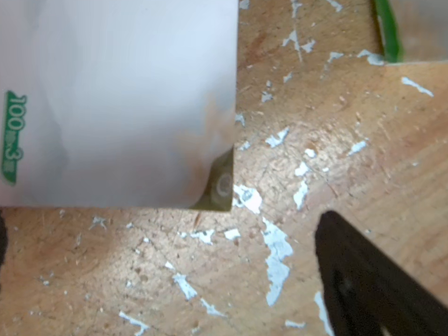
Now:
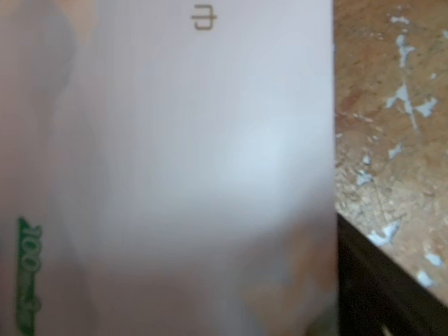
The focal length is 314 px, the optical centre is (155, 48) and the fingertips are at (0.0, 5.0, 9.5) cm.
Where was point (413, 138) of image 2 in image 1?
[299, 68]
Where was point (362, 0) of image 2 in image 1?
out of view
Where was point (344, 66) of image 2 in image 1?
[255, 15]
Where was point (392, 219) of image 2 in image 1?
[284, 126]
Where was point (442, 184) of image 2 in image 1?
[316, 100]
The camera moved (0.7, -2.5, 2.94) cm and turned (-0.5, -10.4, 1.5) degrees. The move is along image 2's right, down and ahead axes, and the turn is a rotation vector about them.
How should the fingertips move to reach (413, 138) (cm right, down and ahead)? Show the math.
In image 1: (299, 68)
Lens distortion: small
Corrected for the turn = (299, 68) rotated by (0.5, 10.4, -1.5) degrees = (376, 62)
Parallax in y = 62 − 138 = -76 px
Pixels from centre = 62 − 48 = 14 px
Depth = (focal length × move down − pixels from centre × move ahead) / parallax = (314 × (-2.5) − 14 × 2.94) / (-76) = (-785 − 41.16) / (-76) = -826.16 / (-76) = 10.9 cm
Right of the camera = (x − centre x) × depth / focal length = (413 − 155) × 10.9 / 314 = 9.0 cm
Down from the camera = (y − centre y) × depth / focal length = (138 − 48) × 10.9 / 314 = 3.1 cm
From the fingertips = (right, down, depth) − fingertips = (9.0, 3.1, 10.9) − (0.0, 5.0, 9.5) = (9.0, -1.9, 1.4) cm
Is that point where the fingertips would close? no
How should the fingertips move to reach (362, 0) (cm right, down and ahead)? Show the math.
In image 1: out of view, so can't triangulate
Depth ≈ 11.9 cm
Right of the camera = (x − centre x) × depth / focal length = (362 − 155) × 11.9 / 314 = 7.8 cm
Down from the camera = (y − centre y) × depth / focal length = (0 − 48) × 11.9 / 314 = -1.8 cm
From the fingertips = (right, down, depth) − fingertips = (7.8, -1.8, 11.9) − (0.0, 5.0, 9.5) = (7.8, -6.8, 2.4) cm
Is that point where the fingertips would close? no
